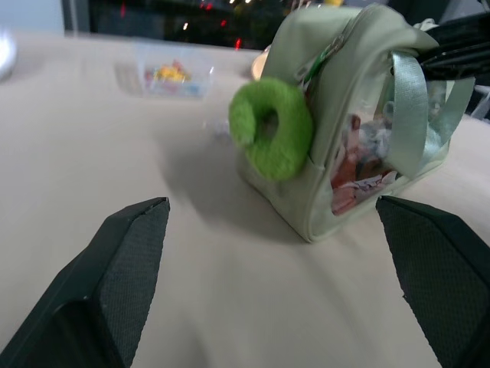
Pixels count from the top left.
How wide do my fingers need to spread to hold the green plush keychain? Tell me briefly.
Somewhere near 53 millimeters.
